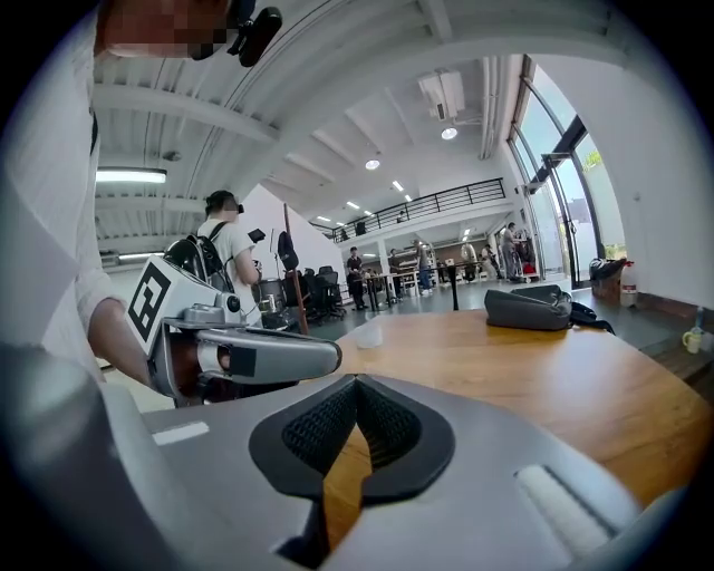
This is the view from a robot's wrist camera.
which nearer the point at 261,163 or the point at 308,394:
the point at 308,394
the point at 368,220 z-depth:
23.0 feet
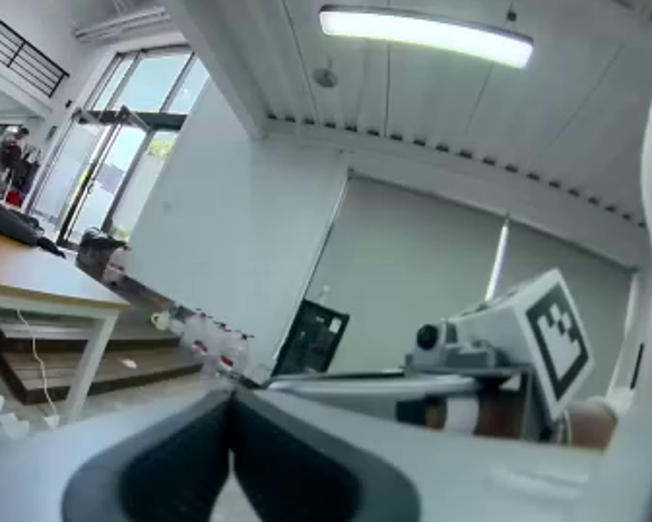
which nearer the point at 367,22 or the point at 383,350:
the point at 367,22
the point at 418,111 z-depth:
8.4 feet
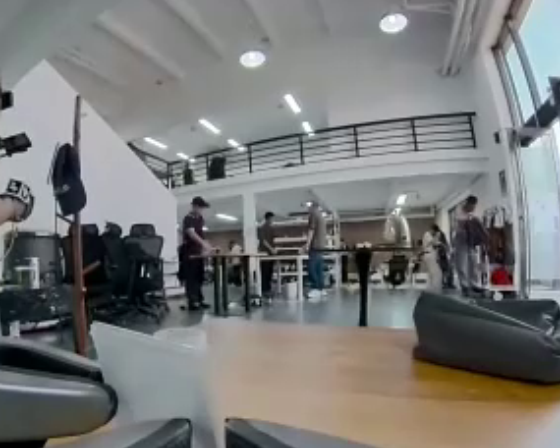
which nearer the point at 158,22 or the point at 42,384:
the point at 42,384
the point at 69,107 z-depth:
10.6 feet
